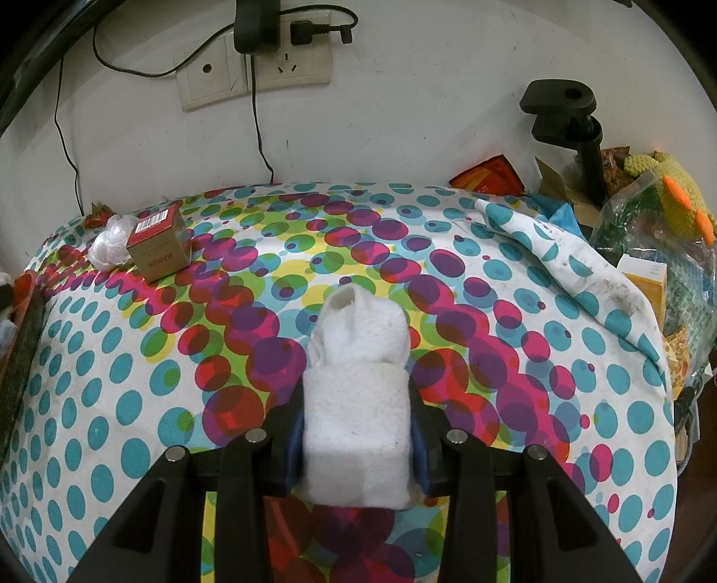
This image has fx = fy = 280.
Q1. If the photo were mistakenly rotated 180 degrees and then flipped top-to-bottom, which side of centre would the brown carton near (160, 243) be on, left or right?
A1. right

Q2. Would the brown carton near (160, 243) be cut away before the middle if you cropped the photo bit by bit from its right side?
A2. no

